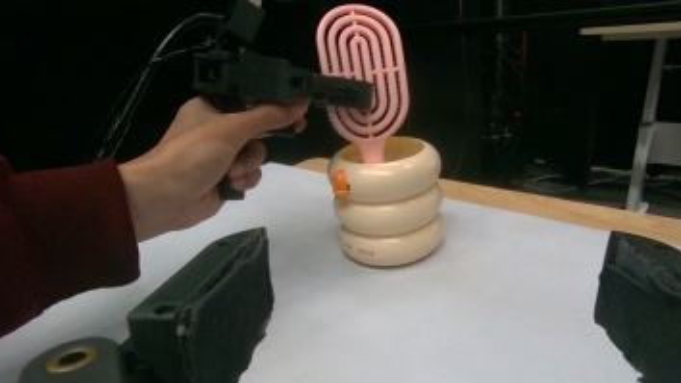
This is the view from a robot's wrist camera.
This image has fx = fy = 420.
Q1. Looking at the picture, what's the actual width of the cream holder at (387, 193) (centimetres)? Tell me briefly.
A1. The width of the cream holder at (387, 193) is 9.5 cm.

